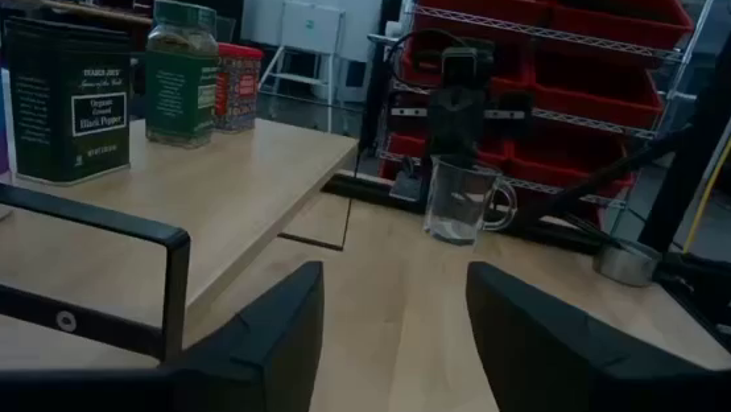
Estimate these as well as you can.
If you measured from the camera, would the point at (123, 27) or the point at (124, 313) be closer?
The point at (124, 313)
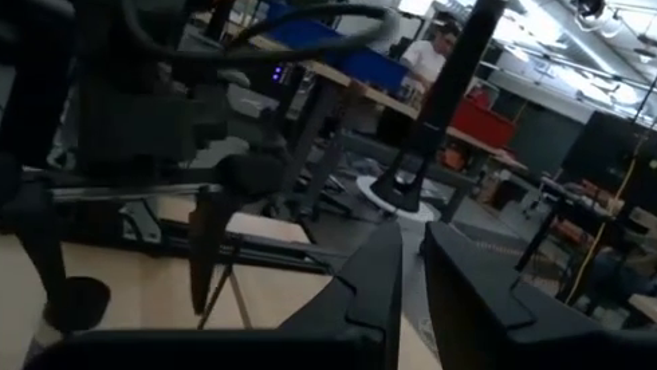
If you measured from the camera, would the point at (551, 111) or the point at (380, 60) be closer?
The point at (380, 60)
